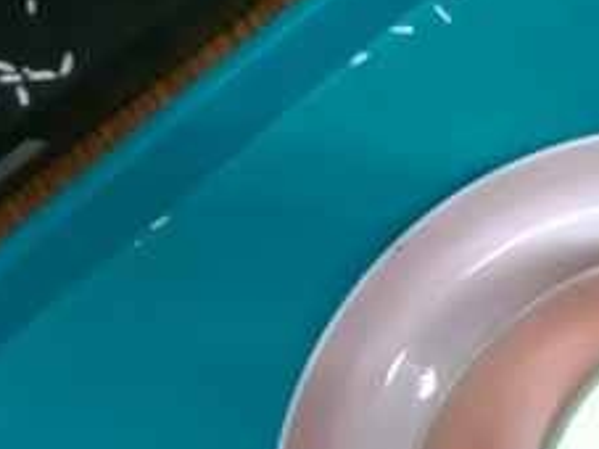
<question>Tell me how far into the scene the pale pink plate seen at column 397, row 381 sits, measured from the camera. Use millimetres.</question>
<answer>Depth: 201 mm.</answer>
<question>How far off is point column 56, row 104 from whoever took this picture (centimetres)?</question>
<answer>I'd estimate 20.7 cm.</answer>
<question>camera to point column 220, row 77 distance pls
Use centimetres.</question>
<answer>Around 21.1 cm.</answer>
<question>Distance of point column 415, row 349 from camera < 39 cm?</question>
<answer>yep</answer>
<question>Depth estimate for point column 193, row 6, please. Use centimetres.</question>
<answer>Point column 193, row 6 sits about 21.4 cm away.</answer>
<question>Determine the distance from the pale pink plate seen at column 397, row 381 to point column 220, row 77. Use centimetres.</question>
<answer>It comes to 8.4 cm.</answer>
